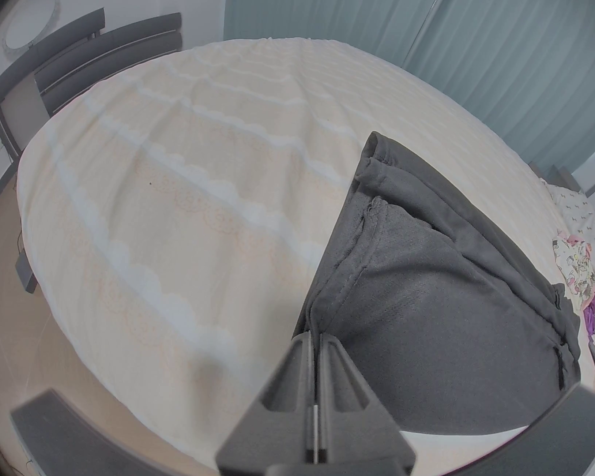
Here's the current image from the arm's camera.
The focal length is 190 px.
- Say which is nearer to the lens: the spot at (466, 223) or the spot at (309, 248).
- The spot at (309, 248)
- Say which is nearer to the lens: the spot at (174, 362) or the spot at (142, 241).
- The spot at (174, 362)
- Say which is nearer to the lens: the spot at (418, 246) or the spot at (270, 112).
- The spot at (418, 246)
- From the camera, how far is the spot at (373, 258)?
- Around 11.4 centimeters
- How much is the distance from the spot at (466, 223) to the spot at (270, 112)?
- Around 24.7 centimeters
